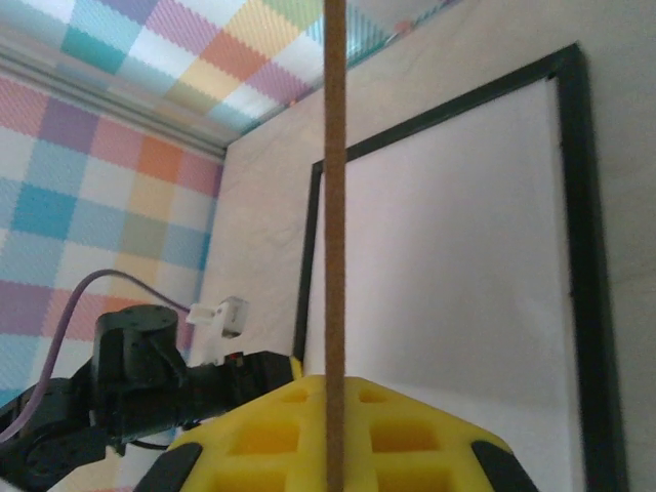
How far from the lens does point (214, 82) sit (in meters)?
0.726

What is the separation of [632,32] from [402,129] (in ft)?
0.745

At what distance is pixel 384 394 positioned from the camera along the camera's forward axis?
0.264 ft

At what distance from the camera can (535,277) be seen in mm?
331

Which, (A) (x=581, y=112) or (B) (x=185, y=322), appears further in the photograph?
(B) (x=185, y=322)

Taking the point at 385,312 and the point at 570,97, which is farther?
the point at 385,312

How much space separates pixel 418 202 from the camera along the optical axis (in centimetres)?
44.6

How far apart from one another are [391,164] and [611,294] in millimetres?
276

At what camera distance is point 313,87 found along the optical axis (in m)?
0.706

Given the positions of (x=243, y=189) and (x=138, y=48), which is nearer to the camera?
(x=138, y=48)

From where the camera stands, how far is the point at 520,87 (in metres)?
0.381

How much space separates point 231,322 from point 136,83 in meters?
0.557

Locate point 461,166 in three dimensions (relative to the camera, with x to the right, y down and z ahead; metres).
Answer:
(0.143, -0.083, 0.413)

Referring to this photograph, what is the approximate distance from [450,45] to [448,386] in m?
0.378

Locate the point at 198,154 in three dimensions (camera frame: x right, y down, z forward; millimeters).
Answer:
(-292, -218, 940)

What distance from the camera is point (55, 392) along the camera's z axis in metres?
0.352

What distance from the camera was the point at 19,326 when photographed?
0.684 m

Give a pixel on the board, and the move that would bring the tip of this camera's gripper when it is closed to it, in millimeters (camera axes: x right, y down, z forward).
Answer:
[451,256], offset (125, -26, 304)
